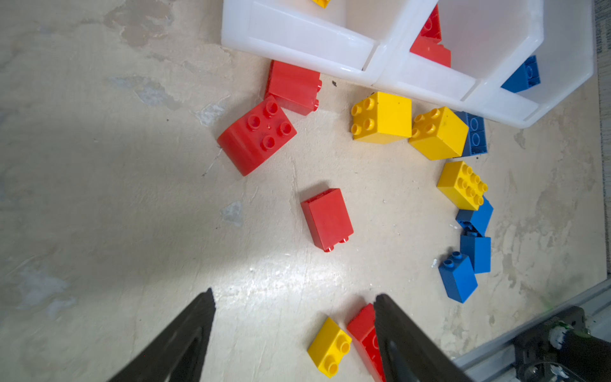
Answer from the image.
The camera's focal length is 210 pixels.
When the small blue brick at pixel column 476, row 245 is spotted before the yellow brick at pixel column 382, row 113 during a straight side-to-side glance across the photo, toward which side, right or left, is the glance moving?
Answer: left
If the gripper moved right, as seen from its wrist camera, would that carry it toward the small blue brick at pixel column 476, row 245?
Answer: yes
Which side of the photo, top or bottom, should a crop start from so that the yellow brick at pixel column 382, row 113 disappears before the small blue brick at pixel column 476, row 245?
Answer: top
